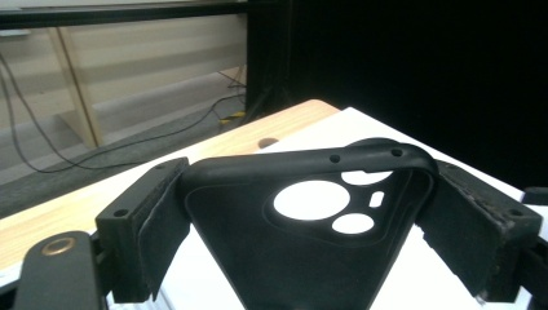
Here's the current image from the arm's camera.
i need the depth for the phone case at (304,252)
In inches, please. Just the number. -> 3.9
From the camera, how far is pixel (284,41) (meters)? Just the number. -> 1.445
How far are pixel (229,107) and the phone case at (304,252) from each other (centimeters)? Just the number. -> 196.0
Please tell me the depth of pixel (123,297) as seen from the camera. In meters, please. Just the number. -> 0.070
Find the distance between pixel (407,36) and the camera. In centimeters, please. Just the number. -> 101.0
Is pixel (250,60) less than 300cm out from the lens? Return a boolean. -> True
